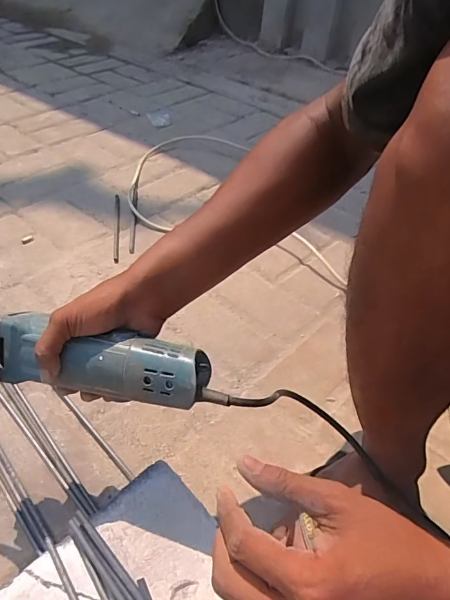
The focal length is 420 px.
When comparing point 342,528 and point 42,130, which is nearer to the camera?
point 342,528

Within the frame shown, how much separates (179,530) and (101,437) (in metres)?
0.192

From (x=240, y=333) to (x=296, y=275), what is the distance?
0.194 m

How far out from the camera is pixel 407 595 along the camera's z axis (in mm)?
214

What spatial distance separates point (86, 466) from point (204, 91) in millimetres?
1410

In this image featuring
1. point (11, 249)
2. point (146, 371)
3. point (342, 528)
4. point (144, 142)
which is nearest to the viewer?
point (342, 528)

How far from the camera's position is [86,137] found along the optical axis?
121.3 cm

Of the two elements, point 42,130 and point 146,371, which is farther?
point 42,130

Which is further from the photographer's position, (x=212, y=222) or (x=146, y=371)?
(x=212, y=222)

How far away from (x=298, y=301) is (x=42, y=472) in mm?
503

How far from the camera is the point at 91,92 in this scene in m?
1.487

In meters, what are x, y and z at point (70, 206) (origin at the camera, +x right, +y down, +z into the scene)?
(-0.353, -0.203, 0.933)

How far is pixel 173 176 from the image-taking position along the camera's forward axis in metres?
1.057

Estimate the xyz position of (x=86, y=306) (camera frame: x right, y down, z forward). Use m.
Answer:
(-0.122, 0.008, 0.353)

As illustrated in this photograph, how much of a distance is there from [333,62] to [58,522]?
6.851ft

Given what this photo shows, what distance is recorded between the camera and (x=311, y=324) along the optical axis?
2.376 feet

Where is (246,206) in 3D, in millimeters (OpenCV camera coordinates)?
(16, -80, 388)

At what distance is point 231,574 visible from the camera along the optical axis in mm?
227

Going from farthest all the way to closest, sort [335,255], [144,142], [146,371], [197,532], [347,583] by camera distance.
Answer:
[144,142] → [335,255] → [197,532] → [146,371] → [347,583]

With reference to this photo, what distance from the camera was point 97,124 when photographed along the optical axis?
50.54 inches

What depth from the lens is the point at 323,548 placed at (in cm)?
22.5

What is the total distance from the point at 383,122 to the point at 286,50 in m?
1.991

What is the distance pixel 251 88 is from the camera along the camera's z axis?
1.617 meters
